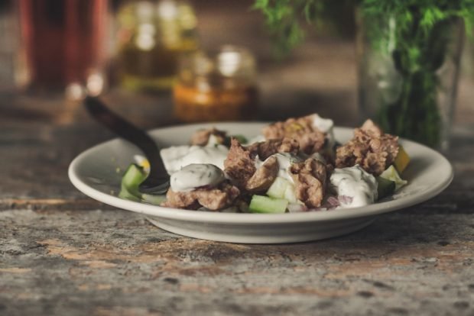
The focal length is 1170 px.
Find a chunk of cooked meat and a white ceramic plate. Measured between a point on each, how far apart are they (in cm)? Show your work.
Chunk of cooked meat: at (203, 198), depth ~ 66.6 cm
White ceramic plate: at (252, 227), depth ~ 66.1 cm
Difference in the image plane ~ 3.2 cm
Depth difference = 66.6 - 66.1 = 0.5 cm
Straight-line distance = sqrt(difference in the image plane**2 + depth difference**2) = sqrt(3.2**2 + 0.5**2) = 3.2 cm
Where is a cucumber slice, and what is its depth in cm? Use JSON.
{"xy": [267, 204], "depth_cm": 67.5}
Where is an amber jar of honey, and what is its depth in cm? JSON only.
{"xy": [216, 86], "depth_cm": 101.9}
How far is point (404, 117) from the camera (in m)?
0.87
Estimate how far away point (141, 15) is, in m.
1.14
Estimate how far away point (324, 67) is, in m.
1.32
